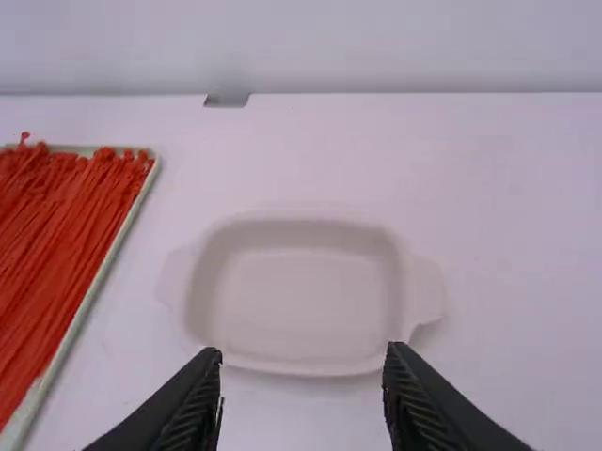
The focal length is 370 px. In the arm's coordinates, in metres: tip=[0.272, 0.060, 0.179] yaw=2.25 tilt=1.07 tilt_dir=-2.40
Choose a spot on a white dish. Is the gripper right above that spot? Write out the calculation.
White dish: at (302, 292)
Spot straight below the gripper: (337, 445)
Offset right in the image ≈ -0.026 m
Offset up in the image ≈ 0.124 m
Image right, in the arm's axes = (cos(yaw), sin(yaw)) = (cos(2.25), sin(2.25)) = (-0.628, 0.778)
Image up, in the arm's axes = (-sin(yaw), cos(yaw)) = (-0.778, -0.628)
Move = offset right × image right + offset up × image up = -0.026 × (-0.628, 0.778) + 0.124 × (-0.778, -0.628) = (-0.080, -0.098) m
New position = tip + move = (0.272, 0.060) + (-0.080, -0.098) = (0.192, -0.038) m
Distance to move = √((-0.080)² + (-0.098)²) = 0.127 m
Lined up (within 0.02 m)? 0.127 ≥ 0.02, so no
